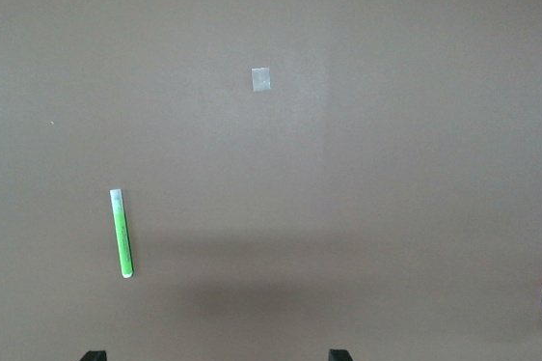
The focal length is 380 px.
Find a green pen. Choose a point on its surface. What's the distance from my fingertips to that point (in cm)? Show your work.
Where the fingertips would meet: at (218, 358), depth: about 16.4 cm
Green pen: at (116, 193), depth: about 53.9 cm
Ahead = object depth - fingertip depth = 53.9 - 16.4 = 37.5 cm
Right of the fingertips: about -17.2 cm
Down from the fingertips: about -9.5 cm
Total distance = sqrt(ahead^2 + right^2 + down^2) = sqrt(37.5^2 + (-17.2)^2 + (-9.5)^2) = 42.3 cm
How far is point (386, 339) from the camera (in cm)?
56.8
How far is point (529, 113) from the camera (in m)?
0.51
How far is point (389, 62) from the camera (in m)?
0.50
